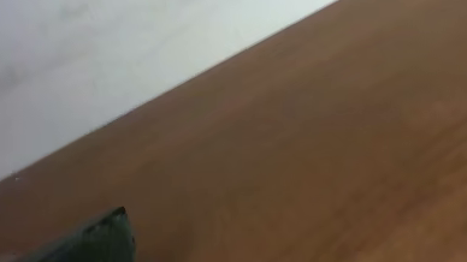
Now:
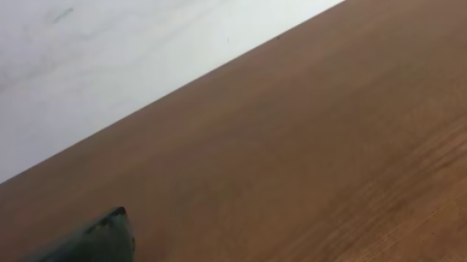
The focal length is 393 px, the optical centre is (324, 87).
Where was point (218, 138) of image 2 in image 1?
[232, 134]
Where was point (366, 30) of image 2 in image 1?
[373, 27]
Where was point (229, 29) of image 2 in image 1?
[238, 22]
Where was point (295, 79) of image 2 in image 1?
[305, 76]
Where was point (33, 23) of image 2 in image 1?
[48, 18]
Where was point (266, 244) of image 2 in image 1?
[285, 241]
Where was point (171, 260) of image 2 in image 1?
[195, 252]
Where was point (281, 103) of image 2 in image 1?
[291, 101]
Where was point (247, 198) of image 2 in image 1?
[264, 196]
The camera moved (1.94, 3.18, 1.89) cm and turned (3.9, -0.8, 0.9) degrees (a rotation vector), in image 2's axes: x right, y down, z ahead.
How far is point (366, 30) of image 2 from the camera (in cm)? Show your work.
Match in image 1: (373, 27)
Lens distortion: small
Corrected for the turn = (373, 27) rotated by (-3.9, 0.8, -0.9) degrees = (377, 53)
Shift in y = 53 - 30 = 23 px
Pixels from centre = 53 - 87 = -34 px
Depth = (focal length * move down - pixels from centre * move ahead) / shift = (393 * 3.18 - (-34) * 1.89) / 23 = (1249.74 - (-64.26)) / 23 = 1314 / 23 = 57.1 cm
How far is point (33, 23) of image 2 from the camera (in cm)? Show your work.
Match in image 1: (48, 18)
Lens distortion: too large to triangulate
Depth by eye ~ 49.9 cm
